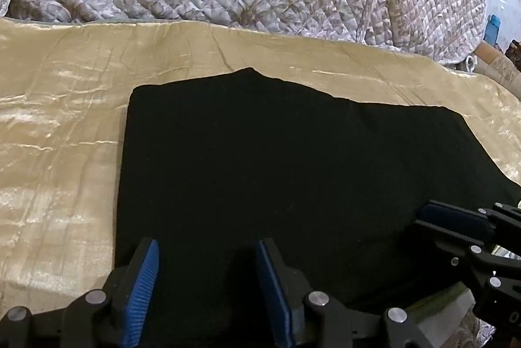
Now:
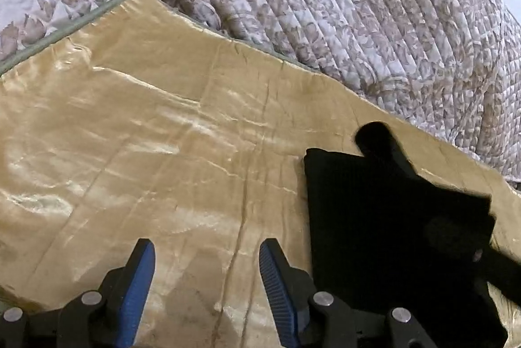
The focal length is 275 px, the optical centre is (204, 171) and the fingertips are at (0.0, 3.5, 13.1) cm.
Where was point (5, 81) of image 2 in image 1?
out of view
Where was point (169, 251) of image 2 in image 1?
out of view
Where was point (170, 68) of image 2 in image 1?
[6, 75]
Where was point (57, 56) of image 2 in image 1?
out of view
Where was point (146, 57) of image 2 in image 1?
out of view
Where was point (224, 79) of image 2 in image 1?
[57, 63]
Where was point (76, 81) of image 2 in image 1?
out of view
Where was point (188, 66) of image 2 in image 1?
[24, 66]
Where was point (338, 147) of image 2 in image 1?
[178, 78]
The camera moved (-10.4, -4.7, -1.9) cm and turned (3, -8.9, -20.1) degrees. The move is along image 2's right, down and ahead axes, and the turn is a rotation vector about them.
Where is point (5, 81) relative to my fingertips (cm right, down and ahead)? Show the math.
In image 1: out of view, so can't triangulate
Depth ≈ 19.0 cm
Right of the camera ≈ -17.9 cm
Down from the camera ≈ -8.1 cm
From the fingertips = (right, down, depth) − fingertips = (-17.9, -8.1, 19.0) − (0.0, 3.5, 13.1) = (-17.9, -11.6, 5.9) cm
Would closing now pinch that exact spot? no
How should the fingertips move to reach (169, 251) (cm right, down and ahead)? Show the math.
In image 1: out of view, so can't triangulate
Depth ≈ 14.9 cm
Right of the camera ≈ -2.0 cm
Down from the camera ≈ 4.5 cm
From the fingertips = (right, down, depth) − fingertips = (-2.0, 4.5, 14.9) − (0.0, 3.5, 13.1) = (-2.0, 1.0, 1.8) cm
Would closing now pinch that exact spot? no
